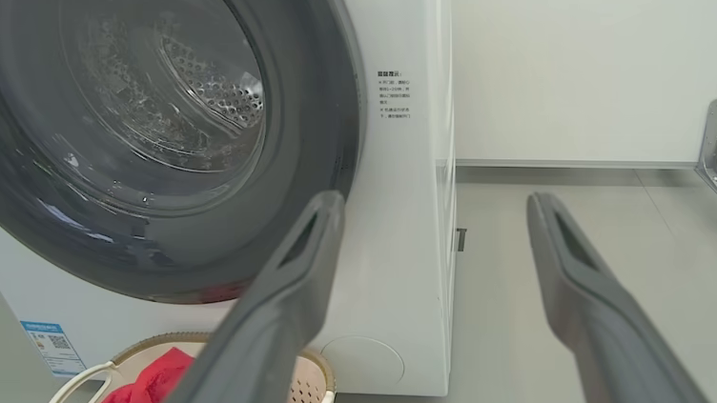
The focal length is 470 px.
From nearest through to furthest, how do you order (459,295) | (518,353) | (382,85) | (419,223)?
(382,85) → (419,223) → (518,353) → (459,295)

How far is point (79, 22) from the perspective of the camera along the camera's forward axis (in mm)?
449

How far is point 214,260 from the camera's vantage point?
47.0 centimetres

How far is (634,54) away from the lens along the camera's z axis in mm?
824

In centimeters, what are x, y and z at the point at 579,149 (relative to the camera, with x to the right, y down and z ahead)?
(47.2, -11.1, 95.8)

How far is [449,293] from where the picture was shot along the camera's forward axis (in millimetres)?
592

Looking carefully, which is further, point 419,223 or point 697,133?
point 697,133

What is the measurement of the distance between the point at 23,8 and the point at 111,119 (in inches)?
4.89

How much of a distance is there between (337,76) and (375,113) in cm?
6.0

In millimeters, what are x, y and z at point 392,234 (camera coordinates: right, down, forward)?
(33, 32, 458)

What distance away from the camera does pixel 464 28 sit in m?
0.875

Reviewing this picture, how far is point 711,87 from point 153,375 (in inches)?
39.87

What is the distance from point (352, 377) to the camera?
57.6cm

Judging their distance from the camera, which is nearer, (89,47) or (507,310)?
(89,47)

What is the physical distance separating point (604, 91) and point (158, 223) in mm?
823

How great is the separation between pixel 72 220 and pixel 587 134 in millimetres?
891

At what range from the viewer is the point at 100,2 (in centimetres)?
43.2

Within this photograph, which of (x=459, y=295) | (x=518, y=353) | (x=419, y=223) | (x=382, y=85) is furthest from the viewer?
(x=459, y=295)

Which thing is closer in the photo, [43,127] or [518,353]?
[43,127]

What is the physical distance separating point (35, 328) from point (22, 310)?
0.031 m

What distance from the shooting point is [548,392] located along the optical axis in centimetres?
58.5

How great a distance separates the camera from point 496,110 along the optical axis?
0.952m

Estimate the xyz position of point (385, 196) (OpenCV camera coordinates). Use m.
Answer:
(0.025, -0.005, 0.437)
